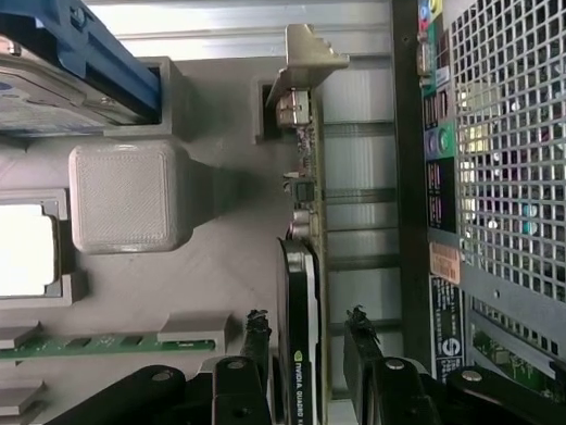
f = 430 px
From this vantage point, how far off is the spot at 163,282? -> 24.9 centimeters
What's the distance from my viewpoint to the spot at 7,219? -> 22.9 centimeters
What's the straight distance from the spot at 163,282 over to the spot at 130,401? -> 16.5 centimeters
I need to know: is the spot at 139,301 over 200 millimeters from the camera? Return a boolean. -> true
